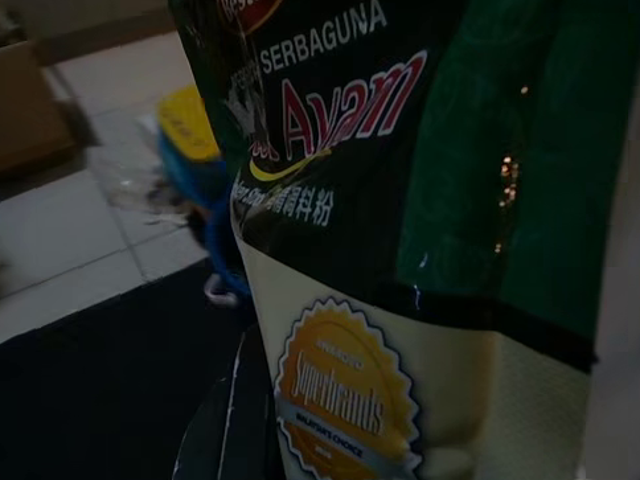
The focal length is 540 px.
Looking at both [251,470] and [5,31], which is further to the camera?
[5,31]

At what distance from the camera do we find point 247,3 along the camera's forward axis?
69 mm

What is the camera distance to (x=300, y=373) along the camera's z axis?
2.52 inches

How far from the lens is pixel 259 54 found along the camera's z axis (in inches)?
2.77

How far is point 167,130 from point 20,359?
1.548 feet

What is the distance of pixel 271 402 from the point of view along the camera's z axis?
0.072 m

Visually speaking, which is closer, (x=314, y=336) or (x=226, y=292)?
(x=314, y=336)

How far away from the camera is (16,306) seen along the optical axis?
38.95 inches

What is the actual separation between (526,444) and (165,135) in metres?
0.954

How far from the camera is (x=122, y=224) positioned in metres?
1.135

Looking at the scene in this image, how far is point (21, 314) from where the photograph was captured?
3.203 feet

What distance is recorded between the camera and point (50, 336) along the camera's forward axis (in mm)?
935

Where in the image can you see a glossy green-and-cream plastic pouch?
(396, 233)

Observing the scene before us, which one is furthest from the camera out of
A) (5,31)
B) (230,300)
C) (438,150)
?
(5,31)

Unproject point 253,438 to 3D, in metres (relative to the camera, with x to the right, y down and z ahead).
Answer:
(-0.009, 0.025, 0.069)

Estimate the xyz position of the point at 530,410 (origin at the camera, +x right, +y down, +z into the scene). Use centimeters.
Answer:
(2.2, 1.8, 5.9)

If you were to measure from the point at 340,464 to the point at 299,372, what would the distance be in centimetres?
1.1
